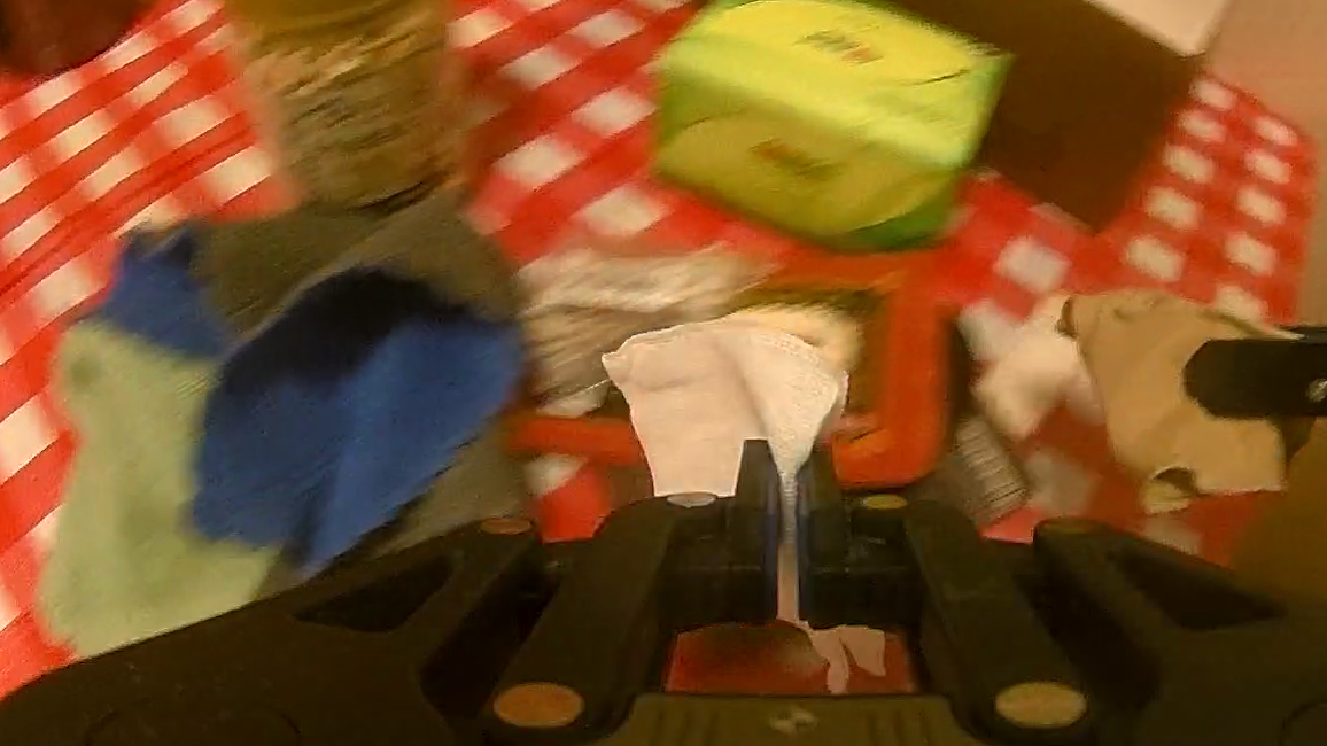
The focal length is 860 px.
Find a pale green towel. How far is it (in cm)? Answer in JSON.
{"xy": [126, 575], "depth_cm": 20.2}
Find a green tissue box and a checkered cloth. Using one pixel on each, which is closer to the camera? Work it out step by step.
Green tissue box: pixel (815, 108), depth ≈ 33.5 cm
Checkered cloth: pixel (56, 212), depth ≈ 30.4 cm
Depths: 30.4 < 33.5
Closer: checkered cloth
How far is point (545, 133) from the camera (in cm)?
40.9
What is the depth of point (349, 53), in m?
0.273
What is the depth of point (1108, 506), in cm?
32.0
